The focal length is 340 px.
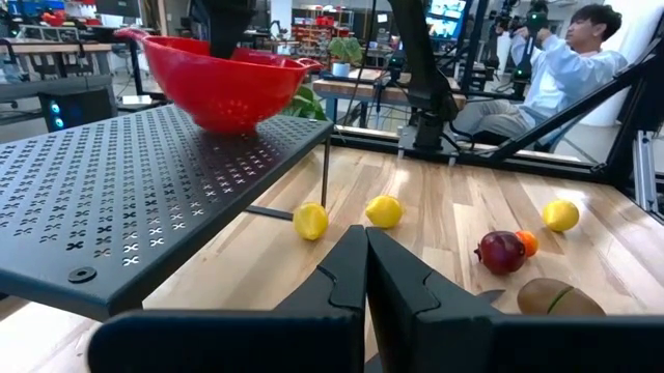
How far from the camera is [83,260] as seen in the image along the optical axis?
0.484 ft

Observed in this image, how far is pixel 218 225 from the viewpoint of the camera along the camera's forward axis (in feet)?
0.63

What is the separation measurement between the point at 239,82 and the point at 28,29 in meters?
3.51

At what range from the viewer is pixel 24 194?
19.5 centimetres

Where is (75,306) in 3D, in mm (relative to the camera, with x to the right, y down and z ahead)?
(-104, 47, 133)

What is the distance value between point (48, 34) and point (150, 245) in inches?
142.90

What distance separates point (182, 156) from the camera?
0.27 meters

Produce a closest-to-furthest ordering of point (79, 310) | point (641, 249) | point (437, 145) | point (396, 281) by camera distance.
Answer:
point (396, 281) < point (79, 310) < point (641, 249) < point (437, 145)

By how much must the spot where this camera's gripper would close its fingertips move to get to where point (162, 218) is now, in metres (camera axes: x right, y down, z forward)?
(-0.105, -0.003, 0.074)

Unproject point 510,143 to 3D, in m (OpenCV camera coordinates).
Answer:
(0.363, -0.094, 0.687)

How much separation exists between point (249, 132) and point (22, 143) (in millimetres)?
180

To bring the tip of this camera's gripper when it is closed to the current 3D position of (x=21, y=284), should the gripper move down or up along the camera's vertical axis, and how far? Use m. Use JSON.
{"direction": "down", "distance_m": 0.020}

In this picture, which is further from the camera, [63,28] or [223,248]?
[63,28]

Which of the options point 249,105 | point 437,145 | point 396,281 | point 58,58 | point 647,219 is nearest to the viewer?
point 396,281

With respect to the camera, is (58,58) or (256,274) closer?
(256,274)

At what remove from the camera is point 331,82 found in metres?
1.72

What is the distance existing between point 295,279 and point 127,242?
0.20 m

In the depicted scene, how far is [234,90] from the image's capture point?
0.926 ft

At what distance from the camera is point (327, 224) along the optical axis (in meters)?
0.42

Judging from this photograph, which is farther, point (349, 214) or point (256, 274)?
point (349, 214)

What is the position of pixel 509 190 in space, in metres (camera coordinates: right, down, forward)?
(0.317, 0.002, 0.604)

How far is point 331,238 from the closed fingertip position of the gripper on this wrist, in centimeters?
31.7

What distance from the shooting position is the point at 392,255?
3.23 inches

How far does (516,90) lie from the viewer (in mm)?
1639

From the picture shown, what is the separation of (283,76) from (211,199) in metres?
0.14

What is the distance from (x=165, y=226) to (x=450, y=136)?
2.353 ft

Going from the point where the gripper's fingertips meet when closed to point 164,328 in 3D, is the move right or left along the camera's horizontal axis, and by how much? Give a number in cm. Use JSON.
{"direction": "left", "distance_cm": 2.7}
